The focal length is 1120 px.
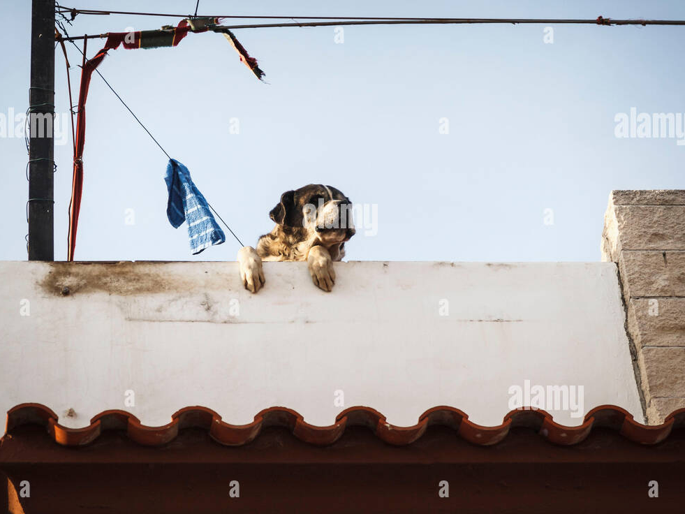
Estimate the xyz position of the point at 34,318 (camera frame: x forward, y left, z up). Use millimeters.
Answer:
(6682, 1833, -364)

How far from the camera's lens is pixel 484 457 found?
4851mm

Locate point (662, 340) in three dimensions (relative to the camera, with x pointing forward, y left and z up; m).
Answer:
(6.82, -1.94, -0.51)

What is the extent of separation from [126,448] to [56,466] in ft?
0.96

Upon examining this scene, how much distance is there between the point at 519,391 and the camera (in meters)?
6.68

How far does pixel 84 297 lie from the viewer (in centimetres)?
679

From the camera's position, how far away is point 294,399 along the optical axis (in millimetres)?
6540

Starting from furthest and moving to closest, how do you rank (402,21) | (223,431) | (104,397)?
1. (402,21)
2. (104,397)
3. (223,431)

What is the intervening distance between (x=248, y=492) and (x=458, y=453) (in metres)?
0.92

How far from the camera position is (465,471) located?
16.0 feet

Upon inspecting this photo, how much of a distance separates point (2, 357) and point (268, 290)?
162cm

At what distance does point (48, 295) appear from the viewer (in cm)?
677

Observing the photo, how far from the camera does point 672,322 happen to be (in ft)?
22.5

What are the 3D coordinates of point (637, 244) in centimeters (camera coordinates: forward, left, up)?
(720, -189, 8)

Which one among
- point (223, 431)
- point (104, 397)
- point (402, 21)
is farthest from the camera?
point (402, 21)

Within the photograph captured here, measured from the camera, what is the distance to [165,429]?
4710 millimetres

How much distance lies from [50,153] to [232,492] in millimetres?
4813

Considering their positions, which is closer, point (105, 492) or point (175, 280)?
point (105, 492)

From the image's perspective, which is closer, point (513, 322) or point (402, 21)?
point (513, 322)

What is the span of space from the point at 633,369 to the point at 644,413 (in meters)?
0.29

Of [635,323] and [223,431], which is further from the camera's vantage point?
[635,323]

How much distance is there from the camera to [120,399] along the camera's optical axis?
6.44m

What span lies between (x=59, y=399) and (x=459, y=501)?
8.72 ft
